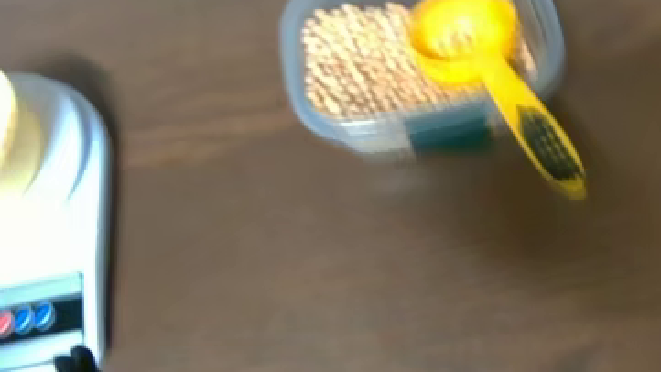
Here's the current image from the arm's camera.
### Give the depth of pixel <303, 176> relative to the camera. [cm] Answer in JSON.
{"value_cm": 40.5}

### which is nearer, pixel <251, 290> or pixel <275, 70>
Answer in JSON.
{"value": "pixel <251, 290>"}

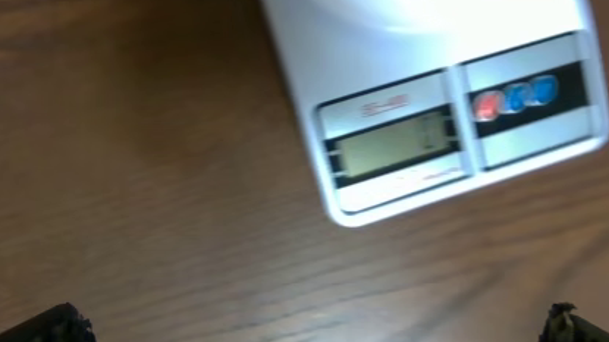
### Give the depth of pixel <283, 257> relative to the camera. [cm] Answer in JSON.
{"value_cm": 24.3}

